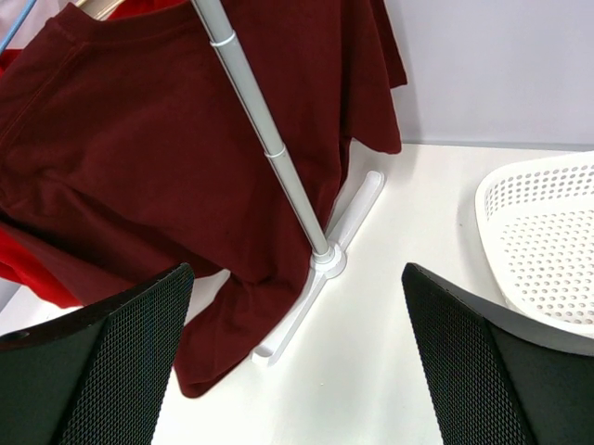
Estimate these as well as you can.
additional distance the surface at x=510, y=88 beyond the surface at x=528, y=357 (metres):
0.496
depth to the surface at x=557, y=162 (metres):
0.490
farther of the surface at x=395, y=141 and the surface at x=30, y=69:
surface at x=395, y=141
the surface at x=217, y=54 camera distance (metres):
0.292
the surface at x=557, y=162 → the surface at x=528, y=357 length (metres):
0.533
distance from camera to the surface at x=221, y=50 (metres):
0.288
measured distance the surface at x=395, y=141 to the surface at x=510, y=88 (metres):
0.213
